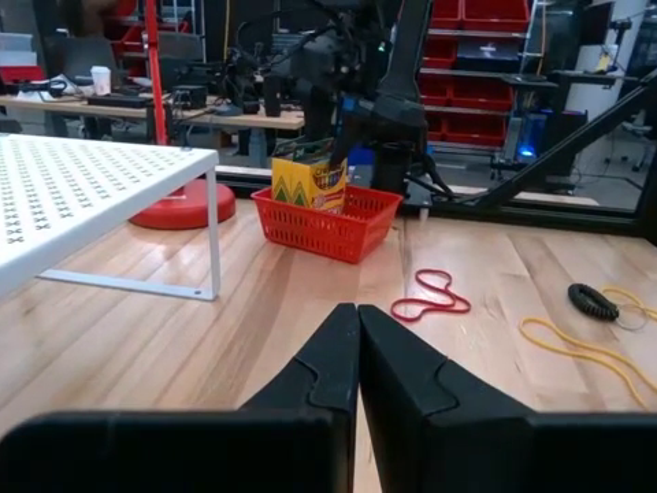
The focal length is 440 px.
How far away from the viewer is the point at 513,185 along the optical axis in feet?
2.061

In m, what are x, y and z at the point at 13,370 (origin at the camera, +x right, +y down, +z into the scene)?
(-0.227, 0.089, 0.310)

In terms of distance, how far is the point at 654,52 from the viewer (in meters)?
3.476

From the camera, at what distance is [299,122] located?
73.58 inches

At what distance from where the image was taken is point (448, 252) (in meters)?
0.539

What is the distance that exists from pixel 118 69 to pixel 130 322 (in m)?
2.402

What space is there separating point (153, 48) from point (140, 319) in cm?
43.9

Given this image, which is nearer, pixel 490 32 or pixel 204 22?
pixel 204 22

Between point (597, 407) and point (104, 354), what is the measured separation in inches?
14.18

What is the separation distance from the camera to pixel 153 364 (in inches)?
12.76

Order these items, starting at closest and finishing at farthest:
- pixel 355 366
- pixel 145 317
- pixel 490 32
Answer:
pixel 355 366
pixel 145 317
pixel 490 32

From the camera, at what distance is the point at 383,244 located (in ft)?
1.809

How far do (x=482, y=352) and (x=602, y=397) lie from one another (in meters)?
0.086

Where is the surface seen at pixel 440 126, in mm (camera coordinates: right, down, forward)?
(943, -1014, 3781)

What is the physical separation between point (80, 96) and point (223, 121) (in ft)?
2.694

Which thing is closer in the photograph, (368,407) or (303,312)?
(368,407)

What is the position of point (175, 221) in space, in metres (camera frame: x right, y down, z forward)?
(-0.194, -0.032, 0.557)

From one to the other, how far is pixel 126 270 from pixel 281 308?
0.178 metres

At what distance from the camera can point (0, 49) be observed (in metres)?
2.136

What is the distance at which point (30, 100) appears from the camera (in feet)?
6.519

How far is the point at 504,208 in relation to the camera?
646mm

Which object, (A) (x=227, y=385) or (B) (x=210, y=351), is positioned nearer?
(A) (x=227, y=385)

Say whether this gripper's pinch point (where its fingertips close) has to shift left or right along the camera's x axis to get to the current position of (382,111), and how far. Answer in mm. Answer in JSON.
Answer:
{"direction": "right", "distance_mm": 47}

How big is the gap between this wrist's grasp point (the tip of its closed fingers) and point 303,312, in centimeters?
29.4

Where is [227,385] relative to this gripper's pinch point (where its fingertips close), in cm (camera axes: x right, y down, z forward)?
(-7.9, 7.8, 20.0)

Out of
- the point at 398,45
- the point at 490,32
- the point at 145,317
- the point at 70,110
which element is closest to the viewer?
the point at 145,317

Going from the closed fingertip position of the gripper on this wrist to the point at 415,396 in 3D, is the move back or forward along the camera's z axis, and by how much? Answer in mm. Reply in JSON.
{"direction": "back", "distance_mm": 46}
